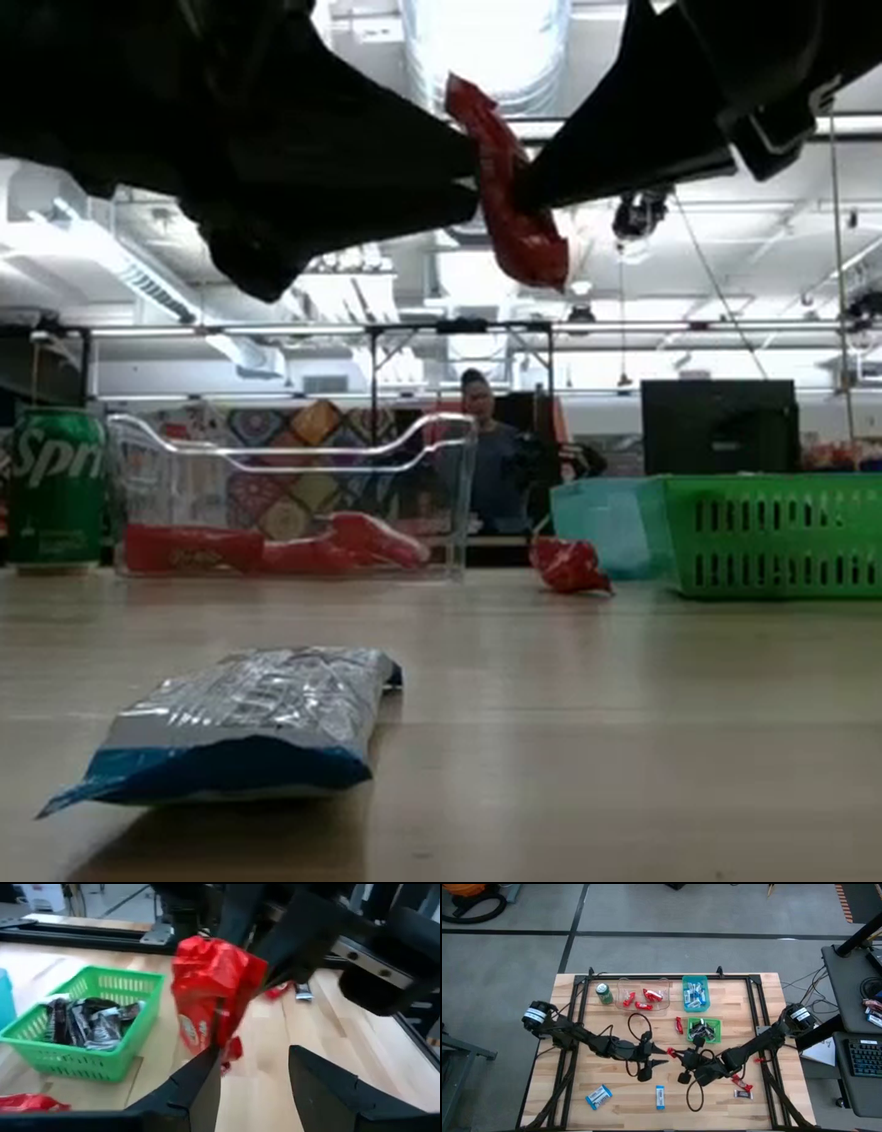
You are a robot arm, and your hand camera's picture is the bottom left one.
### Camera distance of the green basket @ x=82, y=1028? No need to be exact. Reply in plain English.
The green basket @ x=82, y=1028 appears at a camera distance of 277 mm.

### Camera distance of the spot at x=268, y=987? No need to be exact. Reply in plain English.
The spot at x=268, y=987 appears at a camera distance of 151 mm.

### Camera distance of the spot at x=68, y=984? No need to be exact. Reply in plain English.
The spot at x=68, y=984 appears at a camera distance of 326 mm.

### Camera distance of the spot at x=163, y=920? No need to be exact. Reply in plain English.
The spot at x=163, y=920 appears at a camera distance of 631 mm.

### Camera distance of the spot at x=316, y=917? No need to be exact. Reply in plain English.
The spot at x=316, y=917 appears at a camera distance of 124 mm.

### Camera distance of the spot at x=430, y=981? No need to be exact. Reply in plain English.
The spot at x=430, y=981 appears at a camera distance of 130 mm.

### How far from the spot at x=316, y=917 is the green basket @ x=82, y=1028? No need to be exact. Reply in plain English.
distance from the green basket @ x=82, y=1028 to the spot at x=316, y=917 is roughly 250 mm

